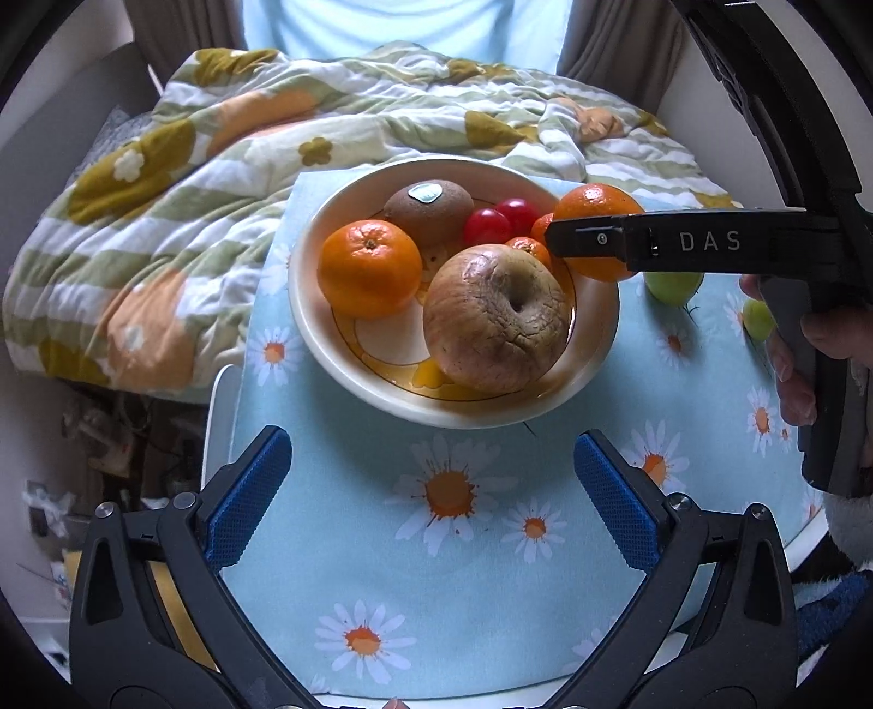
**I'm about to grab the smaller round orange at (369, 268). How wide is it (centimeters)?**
~5.7 centimeters

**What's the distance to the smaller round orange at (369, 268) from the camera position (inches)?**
~6.4 inches

